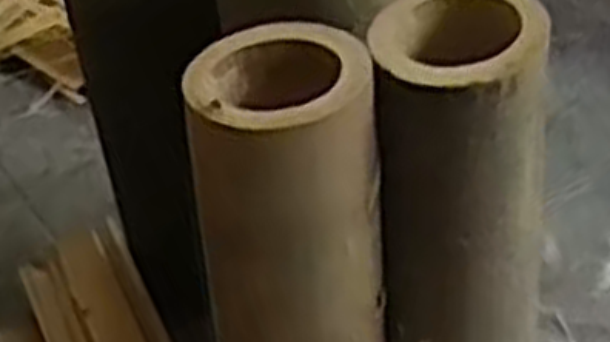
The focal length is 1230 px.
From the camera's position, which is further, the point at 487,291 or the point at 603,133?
the point at 603,133

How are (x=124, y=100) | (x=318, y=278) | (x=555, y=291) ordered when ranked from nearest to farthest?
(x=318, y=278), (x=124, y=100), (x=555, y=291)

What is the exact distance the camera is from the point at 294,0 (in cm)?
59.5

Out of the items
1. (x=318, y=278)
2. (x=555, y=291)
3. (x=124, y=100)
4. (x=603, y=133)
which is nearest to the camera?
(x=318, y=278)

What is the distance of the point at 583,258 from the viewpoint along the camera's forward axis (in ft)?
2.716

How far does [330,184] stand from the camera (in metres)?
0.507

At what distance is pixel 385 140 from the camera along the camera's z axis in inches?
20.99

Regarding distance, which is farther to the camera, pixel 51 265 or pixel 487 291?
pixel 51 265

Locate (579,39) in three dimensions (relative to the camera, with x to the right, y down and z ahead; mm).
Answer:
(227, -108, 1015)

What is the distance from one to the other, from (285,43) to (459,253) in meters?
0.124

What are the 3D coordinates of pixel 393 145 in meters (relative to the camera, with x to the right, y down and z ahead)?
(0.038, -0.011, 0.533)

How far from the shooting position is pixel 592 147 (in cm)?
90.9

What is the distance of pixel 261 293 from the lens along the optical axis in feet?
1.759

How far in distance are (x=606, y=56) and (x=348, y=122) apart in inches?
22.04

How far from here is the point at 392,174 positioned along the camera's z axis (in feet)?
1.786

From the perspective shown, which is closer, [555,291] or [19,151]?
[555,291]

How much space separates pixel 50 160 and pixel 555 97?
0.390 m

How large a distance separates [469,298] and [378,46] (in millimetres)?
129

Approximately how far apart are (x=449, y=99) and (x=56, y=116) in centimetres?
55.7

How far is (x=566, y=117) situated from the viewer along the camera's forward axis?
0.928 meters

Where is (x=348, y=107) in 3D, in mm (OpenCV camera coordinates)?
(18, -26, 497)

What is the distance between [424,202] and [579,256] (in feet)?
1.046

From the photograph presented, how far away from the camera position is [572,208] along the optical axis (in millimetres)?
869
